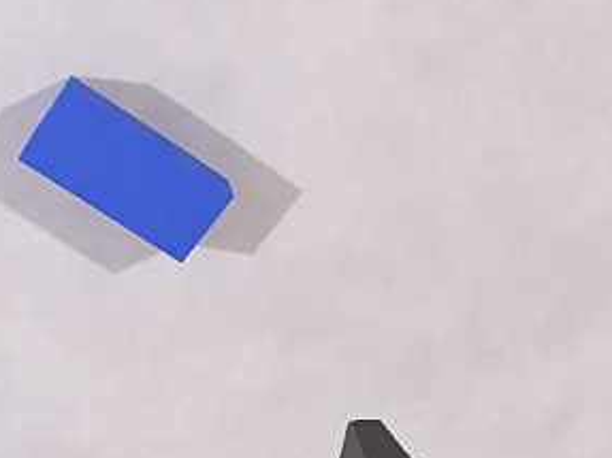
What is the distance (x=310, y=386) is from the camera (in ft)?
1.133

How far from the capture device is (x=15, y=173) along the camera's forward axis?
0.282 m

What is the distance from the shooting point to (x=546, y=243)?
0.342 metres

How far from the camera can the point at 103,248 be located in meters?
0.301

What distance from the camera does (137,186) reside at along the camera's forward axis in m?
0.275

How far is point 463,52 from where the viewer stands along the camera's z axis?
0.987 ft

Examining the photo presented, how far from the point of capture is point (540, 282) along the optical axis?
34.9 cm

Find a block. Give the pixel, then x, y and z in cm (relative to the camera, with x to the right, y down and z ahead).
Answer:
[126, 171], at (-6.3, -2.1, 27.2)
